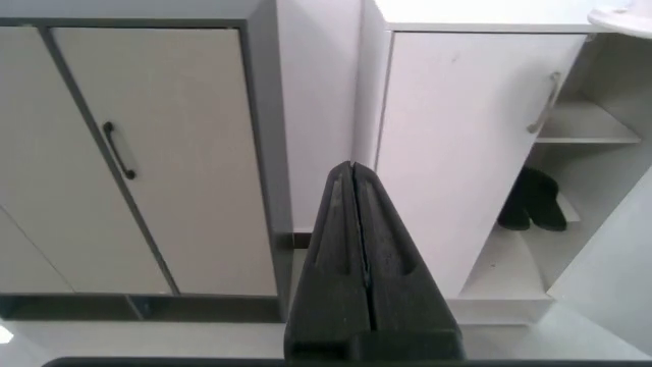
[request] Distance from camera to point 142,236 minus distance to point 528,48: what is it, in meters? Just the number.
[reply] 0.237
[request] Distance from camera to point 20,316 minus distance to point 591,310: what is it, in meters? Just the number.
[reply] 0.163
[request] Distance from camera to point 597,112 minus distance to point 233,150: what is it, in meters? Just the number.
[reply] 0.115
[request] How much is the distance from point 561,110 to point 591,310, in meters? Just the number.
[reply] 0.415
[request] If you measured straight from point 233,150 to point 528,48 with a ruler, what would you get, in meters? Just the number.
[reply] 0.384
